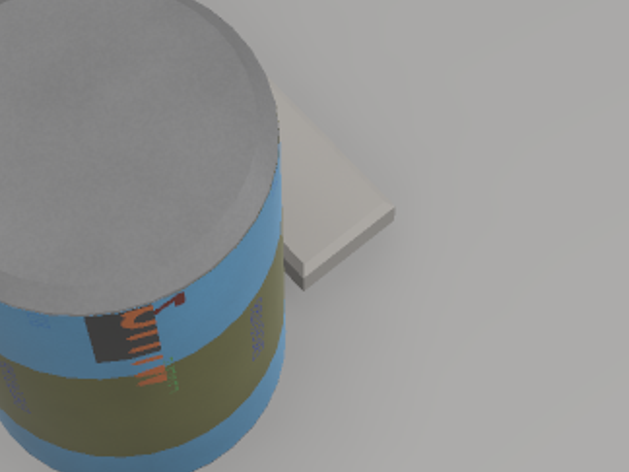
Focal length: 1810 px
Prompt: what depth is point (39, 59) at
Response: 35.0 cm

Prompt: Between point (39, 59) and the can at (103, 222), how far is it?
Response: 3.8 cm

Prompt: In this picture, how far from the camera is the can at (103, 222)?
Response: 33.5 cm

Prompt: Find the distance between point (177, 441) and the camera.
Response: 40.3 cm

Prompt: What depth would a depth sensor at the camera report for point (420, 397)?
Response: 43.8 cm

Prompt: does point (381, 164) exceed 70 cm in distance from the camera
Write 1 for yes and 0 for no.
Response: 0

